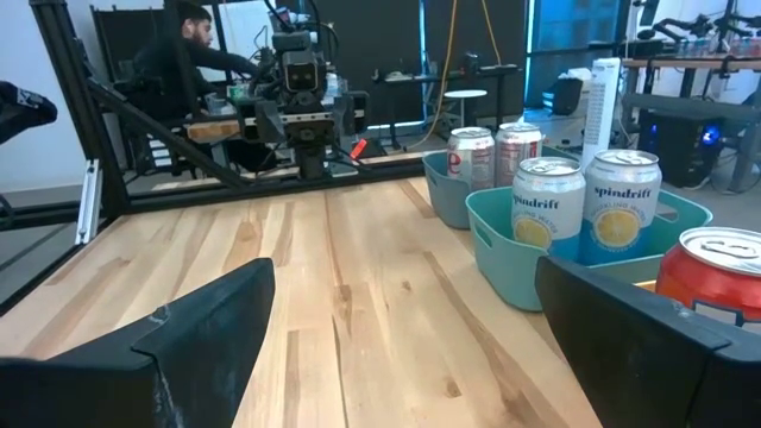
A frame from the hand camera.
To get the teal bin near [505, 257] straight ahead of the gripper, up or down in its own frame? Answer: down
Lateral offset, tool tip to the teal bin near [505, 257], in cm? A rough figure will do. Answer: 10 to the right
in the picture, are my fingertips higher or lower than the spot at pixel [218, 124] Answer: lower
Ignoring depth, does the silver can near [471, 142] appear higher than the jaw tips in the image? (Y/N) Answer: Y
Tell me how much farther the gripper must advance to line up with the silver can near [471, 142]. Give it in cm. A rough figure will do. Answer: 43
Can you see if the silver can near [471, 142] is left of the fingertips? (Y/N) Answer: N
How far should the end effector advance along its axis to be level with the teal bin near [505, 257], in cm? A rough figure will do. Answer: 22
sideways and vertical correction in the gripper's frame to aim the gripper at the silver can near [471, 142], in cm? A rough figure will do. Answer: 11 to the right, 4 down
